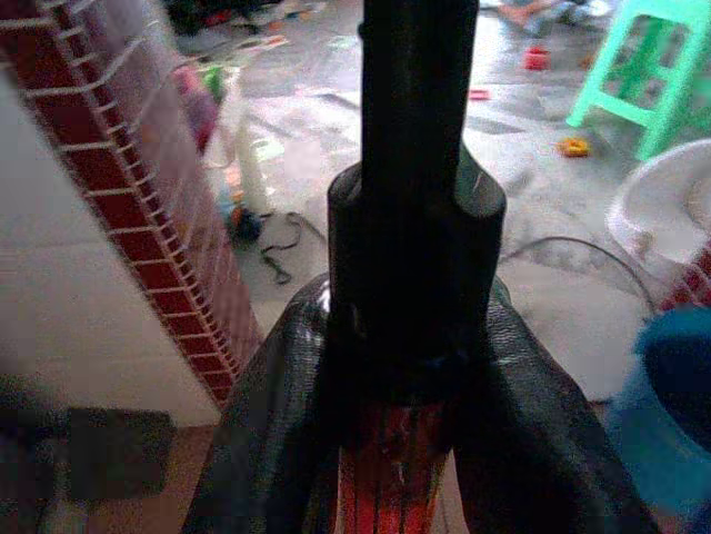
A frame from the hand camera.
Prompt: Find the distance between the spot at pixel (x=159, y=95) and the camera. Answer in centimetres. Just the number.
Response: 47.9

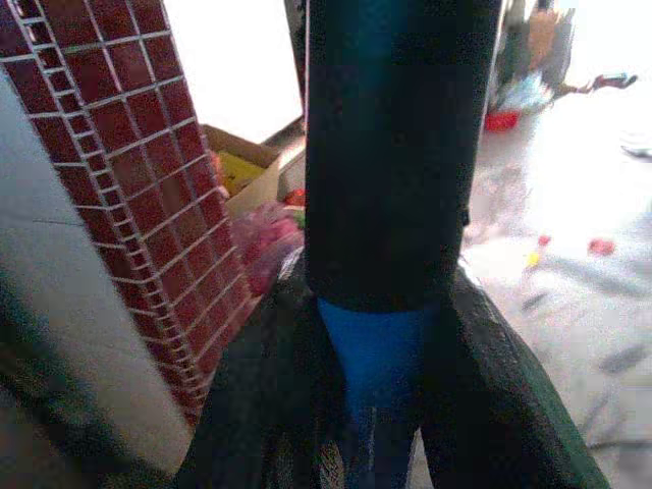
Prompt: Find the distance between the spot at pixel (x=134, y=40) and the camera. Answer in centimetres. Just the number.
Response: 43.4

